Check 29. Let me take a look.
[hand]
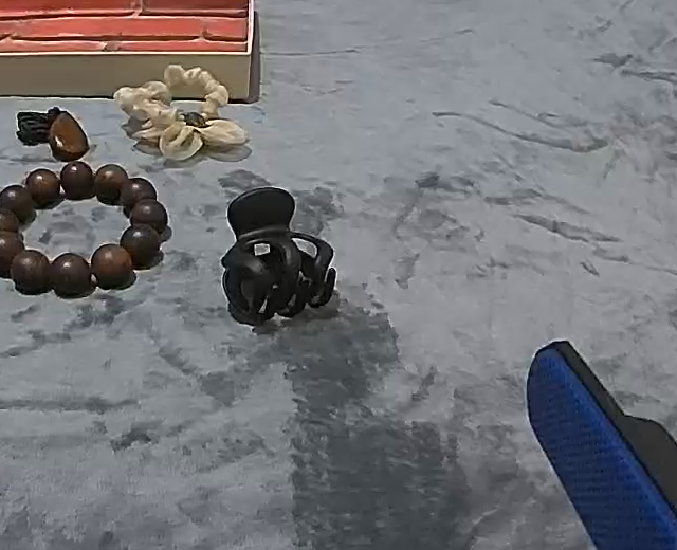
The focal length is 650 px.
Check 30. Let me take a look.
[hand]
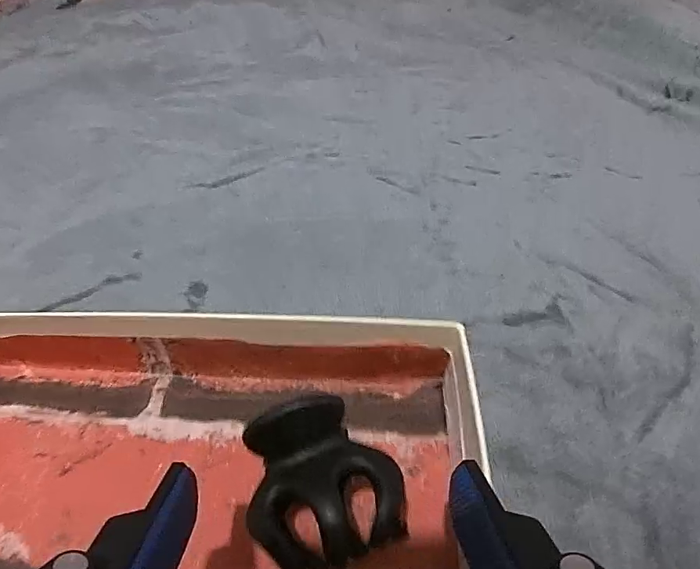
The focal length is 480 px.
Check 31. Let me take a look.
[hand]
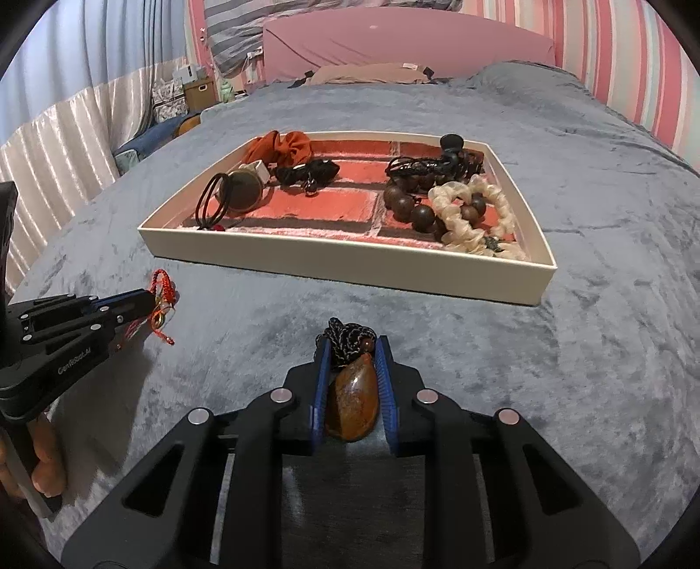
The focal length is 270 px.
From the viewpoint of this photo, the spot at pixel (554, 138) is 45 cm away.
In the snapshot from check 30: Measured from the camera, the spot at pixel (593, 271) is 25 cm away.
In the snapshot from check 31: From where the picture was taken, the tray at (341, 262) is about 16 cm away.
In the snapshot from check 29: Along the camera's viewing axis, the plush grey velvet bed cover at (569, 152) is 43 cm out.
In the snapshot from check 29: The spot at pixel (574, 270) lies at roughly 33 cm from the camera.
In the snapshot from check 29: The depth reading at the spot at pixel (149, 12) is 61 cm.
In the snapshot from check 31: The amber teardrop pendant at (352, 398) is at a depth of 10 cm.
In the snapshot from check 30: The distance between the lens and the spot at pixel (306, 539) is 13 cm.
